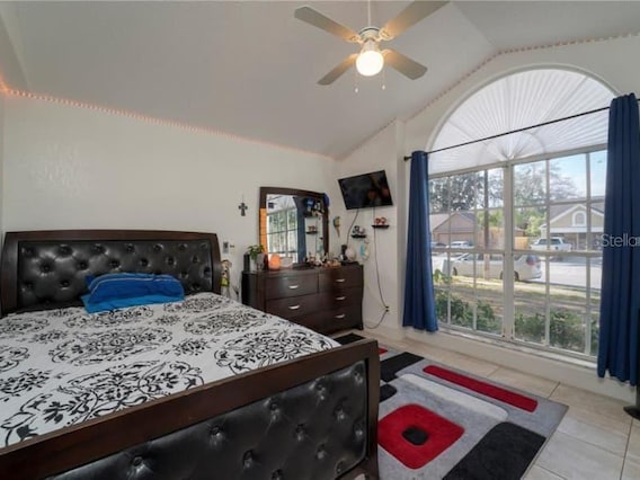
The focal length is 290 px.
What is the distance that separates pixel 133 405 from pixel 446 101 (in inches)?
155

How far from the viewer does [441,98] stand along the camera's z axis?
3.50 m

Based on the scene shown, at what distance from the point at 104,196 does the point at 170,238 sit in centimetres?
68

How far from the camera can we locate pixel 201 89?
2654mm

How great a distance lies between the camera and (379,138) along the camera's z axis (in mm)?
3926

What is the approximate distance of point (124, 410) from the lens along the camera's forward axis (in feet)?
2.72

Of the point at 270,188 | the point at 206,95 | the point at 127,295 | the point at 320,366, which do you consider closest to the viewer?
the point at 320,366

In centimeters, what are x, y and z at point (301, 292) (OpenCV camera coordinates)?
(-22, 62, 347)

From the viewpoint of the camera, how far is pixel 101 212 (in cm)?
269

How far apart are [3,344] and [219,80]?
2.36m

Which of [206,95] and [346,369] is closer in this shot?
[346,369]

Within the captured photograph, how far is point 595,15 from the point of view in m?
2.27

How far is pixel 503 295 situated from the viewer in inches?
125

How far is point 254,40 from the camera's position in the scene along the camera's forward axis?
7.51 feet

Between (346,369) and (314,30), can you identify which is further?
(314,30)

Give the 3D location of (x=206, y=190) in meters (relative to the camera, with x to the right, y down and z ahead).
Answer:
(-1.28, -0.56, 3.28)

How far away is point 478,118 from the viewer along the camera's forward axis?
10.8 feet

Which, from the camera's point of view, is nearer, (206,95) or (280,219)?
(206,95)

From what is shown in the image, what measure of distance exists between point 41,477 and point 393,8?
3128 mm

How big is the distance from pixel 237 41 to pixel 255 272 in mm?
2181

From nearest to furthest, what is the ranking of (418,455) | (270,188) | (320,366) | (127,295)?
(320,366)
(418,455)
(127,295)
(270,188)

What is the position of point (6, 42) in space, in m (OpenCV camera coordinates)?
(-2.02, -1.28, 1.85)

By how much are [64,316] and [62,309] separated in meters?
0.25
